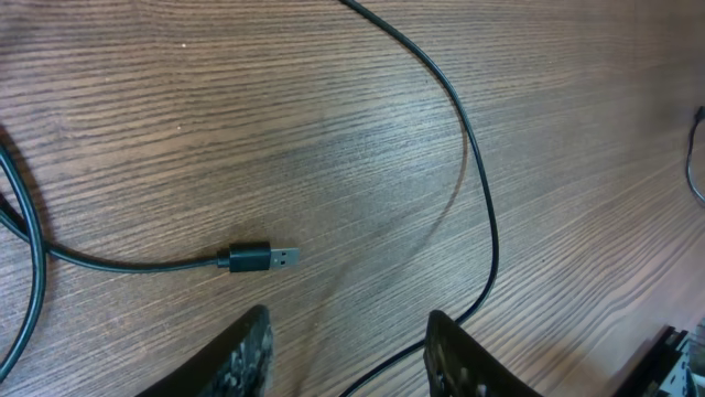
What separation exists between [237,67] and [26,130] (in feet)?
0.253

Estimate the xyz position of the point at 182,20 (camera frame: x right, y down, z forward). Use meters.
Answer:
(-0.068, -0.071, 0.141)

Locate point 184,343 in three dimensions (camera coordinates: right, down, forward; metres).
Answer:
(-0.072, 0.061, 0.150)

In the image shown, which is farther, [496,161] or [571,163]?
[571,163]

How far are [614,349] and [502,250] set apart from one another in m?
0.248

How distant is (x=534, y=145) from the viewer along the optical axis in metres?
0.278

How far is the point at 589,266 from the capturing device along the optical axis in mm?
343

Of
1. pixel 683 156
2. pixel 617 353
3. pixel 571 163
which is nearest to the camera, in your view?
pixel 571 163

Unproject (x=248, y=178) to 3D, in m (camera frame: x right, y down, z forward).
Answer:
(-0.047, -0.010, 0.160)

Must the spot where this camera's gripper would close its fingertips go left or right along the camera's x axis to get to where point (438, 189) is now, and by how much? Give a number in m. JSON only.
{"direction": "right", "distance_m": 0.055}

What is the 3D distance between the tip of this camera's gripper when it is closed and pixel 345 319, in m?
0.103

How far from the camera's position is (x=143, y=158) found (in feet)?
0.452

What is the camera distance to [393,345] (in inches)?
8.42

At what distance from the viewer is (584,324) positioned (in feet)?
1.136

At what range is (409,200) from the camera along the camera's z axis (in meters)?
0.212

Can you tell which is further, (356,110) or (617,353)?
(617,353)

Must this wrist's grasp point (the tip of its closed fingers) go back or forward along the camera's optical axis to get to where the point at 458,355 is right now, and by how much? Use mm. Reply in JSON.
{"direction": "back", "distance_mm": 27}

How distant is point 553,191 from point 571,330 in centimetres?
13.9

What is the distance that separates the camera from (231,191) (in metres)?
0.157

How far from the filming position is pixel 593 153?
328mm

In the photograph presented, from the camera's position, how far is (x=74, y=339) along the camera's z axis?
0.130m

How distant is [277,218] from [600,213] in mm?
331

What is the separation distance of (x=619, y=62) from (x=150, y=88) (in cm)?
40.7

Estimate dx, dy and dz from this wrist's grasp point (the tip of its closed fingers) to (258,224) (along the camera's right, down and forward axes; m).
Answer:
(-0.043, -0.022, 0.069)

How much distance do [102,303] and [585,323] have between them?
0.396 metres

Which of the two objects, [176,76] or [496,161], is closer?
[176,76]

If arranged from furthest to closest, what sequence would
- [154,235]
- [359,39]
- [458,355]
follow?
1. [359,39]
2. [154,235]
3. [458,355]
